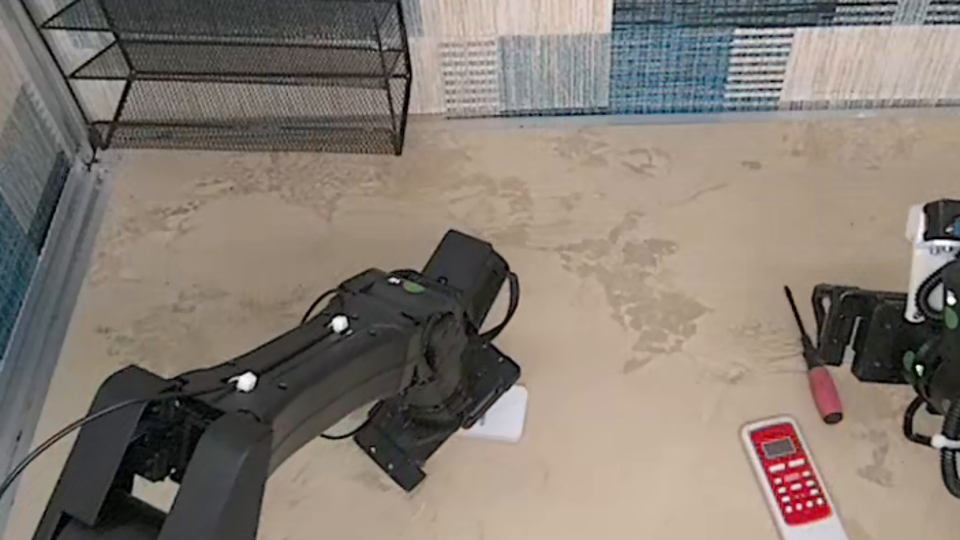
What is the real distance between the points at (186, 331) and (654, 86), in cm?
60.0
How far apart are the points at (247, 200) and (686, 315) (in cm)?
50.8
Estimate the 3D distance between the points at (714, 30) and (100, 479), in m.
0.87
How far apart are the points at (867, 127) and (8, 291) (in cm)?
98.5
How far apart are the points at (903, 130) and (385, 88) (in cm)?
62.3
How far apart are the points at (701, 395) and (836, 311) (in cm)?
24.3
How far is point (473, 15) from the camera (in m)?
1.16
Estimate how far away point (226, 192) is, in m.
1.18
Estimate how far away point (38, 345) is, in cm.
107.5
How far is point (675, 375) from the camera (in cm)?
102.2
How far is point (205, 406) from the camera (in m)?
0.53
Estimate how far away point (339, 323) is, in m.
0.63
